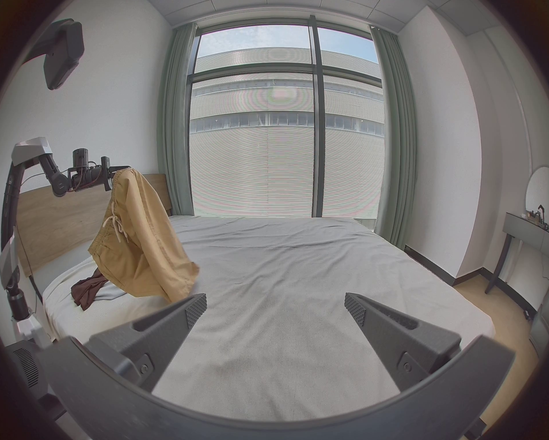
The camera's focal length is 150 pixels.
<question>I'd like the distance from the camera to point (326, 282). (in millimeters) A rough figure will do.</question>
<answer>Looks like 533 mm.</answer>
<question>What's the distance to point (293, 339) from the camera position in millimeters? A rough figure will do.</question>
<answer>It's 314 mm away.</answer>
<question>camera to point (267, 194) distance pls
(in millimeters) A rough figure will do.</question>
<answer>Point (267, 194) sits about 1586 mm away.</answer>
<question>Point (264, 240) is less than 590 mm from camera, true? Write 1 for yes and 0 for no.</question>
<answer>0</answer>
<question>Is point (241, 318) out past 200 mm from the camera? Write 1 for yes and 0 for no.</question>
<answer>1</answer>
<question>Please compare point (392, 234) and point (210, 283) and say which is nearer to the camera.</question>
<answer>Point (210, 283) is in front.</answer>
